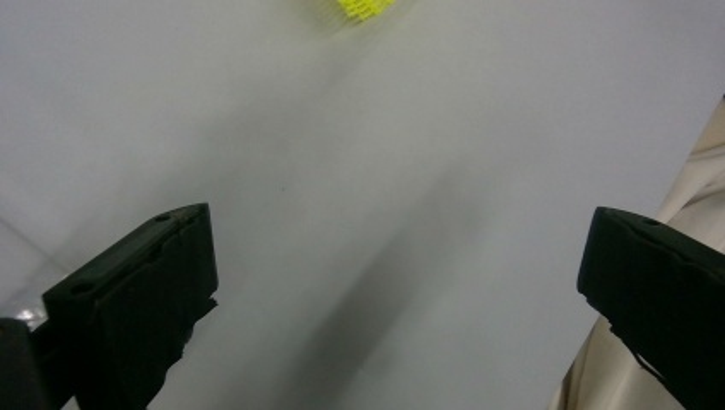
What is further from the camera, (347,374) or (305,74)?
(305,74)

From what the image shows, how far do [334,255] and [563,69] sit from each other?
15.3 centimetres

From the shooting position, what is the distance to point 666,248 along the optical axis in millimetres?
70

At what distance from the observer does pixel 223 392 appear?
0.143 meters

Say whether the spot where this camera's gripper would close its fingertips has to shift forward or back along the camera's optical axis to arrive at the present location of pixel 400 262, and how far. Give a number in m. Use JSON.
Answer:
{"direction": "forward", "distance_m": 0.049}

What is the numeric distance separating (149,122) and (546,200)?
0.603ft

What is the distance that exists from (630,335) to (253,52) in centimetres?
17.2

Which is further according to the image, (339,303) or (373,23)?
(373,23)

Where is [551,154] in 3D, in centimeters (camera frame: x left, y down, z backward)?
(-9.4, -2.5, -18.2)

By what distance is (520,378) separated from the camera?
0.524 feet

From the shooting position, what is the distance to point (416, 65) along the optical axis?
18.0 centimetres

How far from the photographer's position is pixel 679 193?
21.5cm

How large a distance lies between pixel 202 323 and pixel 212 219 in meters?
0.042

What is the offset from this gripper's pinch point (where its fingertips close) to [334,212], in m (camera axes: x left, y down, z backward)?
(0.022, -0.003, -0.049)

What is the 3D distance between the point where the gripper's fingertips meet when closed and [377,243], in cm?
5.1

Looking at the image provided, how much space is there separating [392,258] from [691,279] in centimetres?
10.8

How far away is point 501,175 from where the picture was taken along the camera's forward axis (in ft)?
0.577

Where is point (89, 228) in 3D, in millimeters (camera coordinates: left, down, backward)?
(109, 10, -147)

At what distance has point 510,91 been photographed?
0.606 feet

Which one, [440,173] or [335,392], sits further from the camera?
[440,173]

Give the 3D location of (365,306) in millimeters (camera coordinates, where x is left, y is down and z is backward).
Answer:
(-2, 43, -156)

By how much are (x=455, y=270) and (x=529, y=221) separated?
0.144ft

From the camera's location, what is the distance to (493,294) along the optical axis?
0.165m

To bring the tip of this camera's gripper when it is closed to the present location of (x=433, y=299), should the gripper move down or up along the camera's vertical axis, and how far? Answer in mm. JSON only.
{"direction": "down", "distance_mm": 35}

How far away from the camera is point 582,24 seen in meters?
0.198
